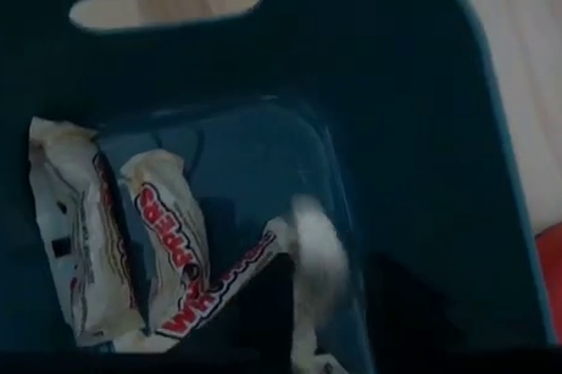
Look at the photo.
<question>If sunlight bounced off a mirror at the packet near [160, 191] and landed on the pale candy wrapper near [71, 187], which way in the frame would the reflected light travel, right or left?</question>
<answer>Left.</answer>
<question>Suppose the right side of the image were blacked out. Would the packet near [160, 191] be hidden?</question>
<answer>No.</answer>
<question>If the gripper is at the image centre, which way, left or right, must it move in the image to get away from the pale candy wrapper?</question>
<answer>Right.</answer>
